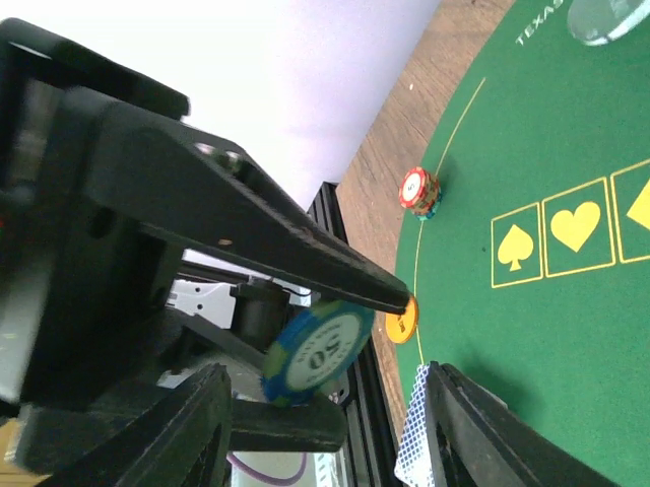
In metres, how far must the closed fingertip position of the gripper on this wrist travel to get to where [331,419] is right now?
0.027

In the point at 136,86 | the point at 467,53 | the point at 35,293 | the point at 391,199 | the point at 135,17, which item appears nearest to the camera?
the point at 35,293

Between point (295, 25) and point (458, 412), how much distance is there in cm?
59.1

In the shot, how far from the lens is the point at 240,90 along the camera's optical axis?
605mm

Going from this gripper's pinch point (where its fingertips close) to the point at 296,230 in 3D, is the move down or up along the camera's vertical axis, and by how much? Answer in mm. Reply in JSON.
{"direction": "up", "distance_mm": 37}

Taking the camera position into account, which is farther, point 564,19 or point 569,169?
point 564,19

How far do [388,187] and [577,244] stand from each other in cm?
26.8

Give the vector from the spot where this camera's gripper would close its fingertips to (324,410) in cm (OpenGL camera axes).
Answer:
(-0.1, -1.6, -2.3)

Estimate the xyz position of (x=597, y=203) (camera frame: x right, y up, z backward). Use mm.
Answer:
(166, 24, -237)

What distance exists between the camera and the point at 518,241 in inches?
11.19

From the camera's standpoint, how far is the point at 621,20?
0.808 ft

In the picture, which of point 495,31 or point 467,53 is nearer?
point 495,31

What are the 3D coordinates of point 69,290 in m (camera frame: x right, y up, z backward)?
(-0.057, -0.011, -0.088)

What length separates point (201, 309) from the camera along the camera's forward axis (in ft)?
1.376

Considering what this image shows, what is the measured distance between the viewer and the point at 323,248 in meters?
0.095

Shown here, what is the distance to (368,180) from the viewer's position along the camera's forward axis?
549 millimetres

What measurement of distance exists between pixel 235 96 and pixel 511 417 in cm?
62.6

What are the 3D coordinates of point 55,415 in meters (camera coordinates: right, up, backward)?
(-0.059, -0.038, -0.087)

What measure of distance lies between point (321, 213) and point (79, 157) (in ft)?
2.036

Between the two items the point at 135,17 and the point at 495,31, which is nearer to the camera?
the point at 495,31

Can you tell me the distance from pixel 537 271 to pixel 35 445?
27.3cm

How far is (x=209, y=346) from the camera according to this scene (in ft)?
0.436

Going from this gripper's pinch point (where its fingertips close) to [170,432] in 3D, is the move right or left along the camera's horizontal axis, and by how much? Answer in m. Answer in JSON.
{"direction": "left", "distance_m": 0.025}

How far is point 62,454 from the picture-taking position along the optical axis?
0.089 meters

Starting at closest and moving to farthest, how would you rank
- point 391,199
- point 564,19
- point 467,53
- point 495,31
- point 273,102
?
point 564,19, point 495,31, point 467,53, point 391,199, point 273,102

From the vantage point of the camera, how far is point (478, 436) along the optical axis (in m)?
0.063
